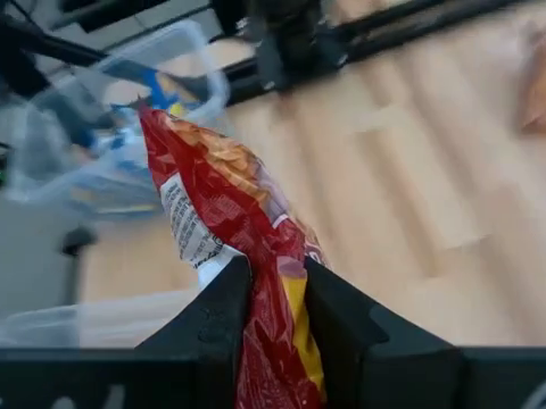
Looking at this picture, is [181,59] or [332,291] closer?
[332,291]

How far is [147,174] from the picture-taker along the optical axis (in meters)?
0.431

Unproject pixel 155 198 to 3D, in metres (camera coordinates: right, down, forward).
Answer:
(-0.152, -0.008, 0.465)

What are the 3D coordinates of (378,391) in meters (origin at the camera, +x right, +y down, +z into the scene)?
(0.017, 0.030, 0.060)

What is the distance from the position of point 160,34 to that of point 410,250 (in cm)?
38.5

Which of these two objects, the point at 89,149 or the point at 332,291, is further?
the point at 89,149

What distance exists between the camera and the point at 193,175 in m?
0.115

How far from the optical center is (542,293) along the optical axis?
33.7cm

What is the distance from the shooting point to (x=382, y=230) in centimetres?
40.3

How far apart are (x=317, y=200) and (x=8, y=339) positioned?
0.334m

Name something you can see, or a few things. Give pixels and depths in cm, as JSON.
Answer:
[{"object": "packet", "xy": [209, 181], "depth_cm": 11.2}]

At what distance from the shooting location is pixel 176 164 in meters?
0.118

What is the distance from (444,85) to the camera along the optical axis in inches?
19.12

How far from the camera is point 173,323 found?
0.064m

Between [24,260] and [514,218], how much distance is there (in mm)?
1933

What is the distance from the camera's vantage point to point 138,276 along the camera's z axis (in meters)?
0.445

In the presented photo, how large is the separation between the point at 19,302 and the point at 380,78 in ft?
5.704
